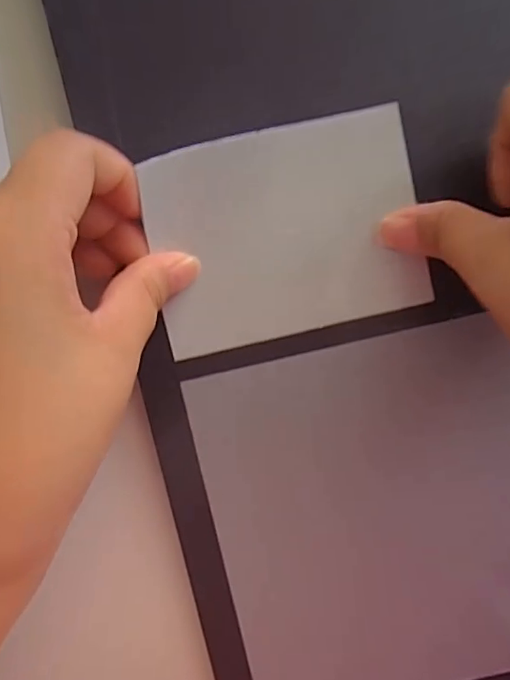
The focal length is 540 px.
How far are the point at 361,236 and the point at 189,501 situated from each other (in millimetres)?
131

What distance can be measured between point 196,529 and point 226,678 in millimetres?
71

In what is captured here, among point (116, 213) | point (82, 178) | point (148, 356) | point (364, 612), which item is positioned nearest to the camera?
point (82, 178)

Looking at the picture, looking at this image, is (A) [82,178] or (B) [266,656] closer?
(A) [82,178]

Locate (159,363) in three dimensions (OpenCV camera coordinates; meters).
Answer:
(-0.039, 0.010, 0.219)

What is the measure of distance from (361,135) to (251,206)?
52mm

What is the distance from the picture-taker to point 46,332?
146 mm

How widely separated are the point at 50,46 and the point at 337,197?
0.414 ft

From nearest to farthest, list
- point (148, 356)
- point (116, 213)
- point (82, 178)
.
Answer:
point (82, 178) < point (116, 213) < point (148, 356)

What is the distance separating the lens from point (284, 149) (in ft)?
0.713

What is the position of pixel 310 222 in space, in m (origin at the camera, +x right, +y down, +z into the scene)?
(0.023, -0.049, 0.225)

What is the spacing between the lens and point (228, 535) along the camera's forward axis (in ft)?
0.755

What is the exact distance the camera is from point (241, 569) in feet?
0.762

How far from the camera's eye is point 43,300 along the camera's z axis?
144 millimetres

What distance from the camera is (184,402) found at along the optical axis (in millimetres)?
222

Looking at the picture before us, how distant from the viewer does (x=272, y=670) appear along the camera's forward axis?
0.781ft

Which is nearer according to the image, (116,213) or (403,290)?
(116,213)

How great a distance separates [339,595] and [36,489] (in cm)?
15.3

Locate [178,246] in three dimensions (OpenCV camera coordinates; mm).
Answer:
(-30, -38, 217)

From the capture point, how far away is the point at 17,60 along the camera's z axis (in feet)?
0.689

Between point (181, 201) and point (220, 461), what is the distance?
0.354 ft

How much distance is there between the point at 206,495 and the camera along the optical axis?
0.740ft
